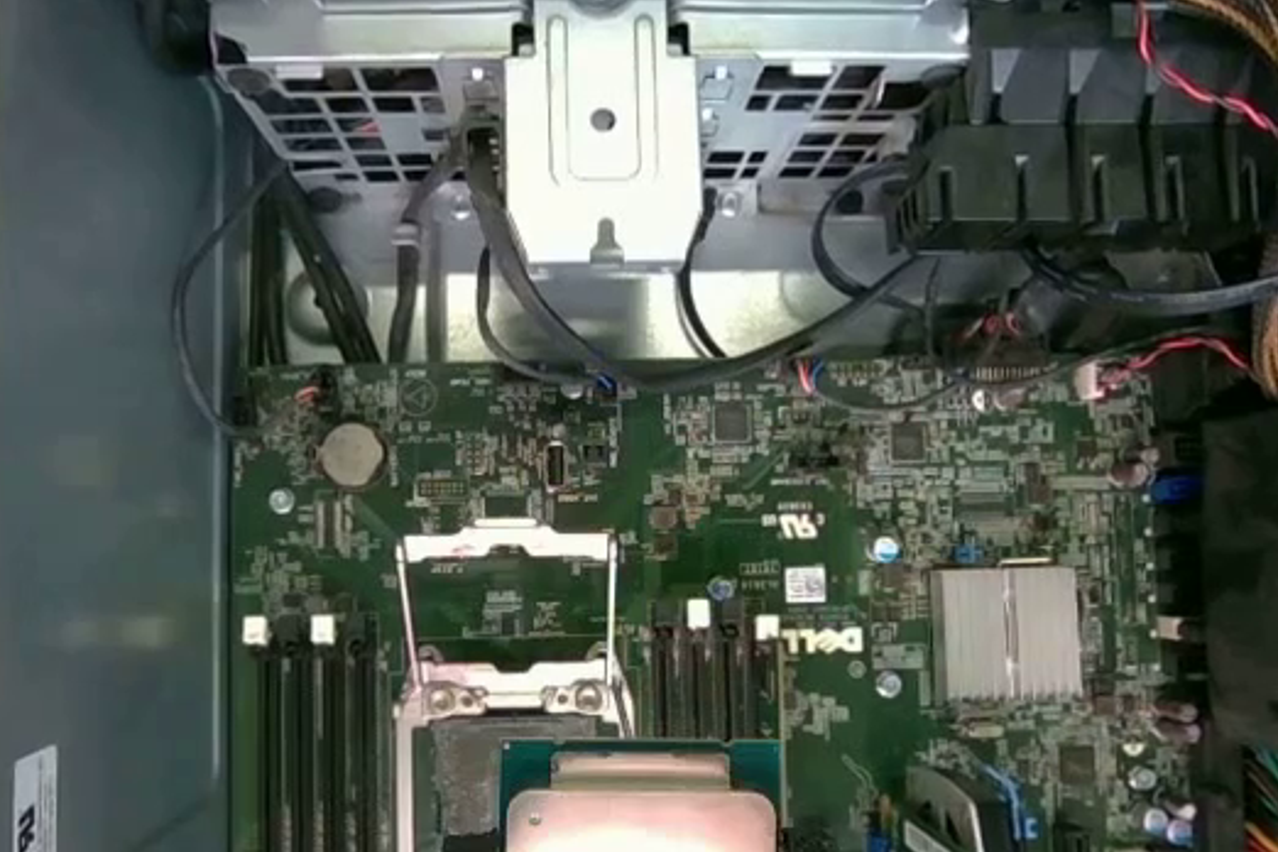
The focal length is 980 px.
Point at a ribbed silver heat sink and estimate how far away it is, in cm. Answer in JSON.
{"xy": [1005, 635], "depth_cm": 30.5}
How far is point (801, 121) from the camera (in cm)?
28.5
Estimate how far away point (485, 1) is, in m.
0.243
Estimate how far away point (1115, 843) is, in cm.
31.1
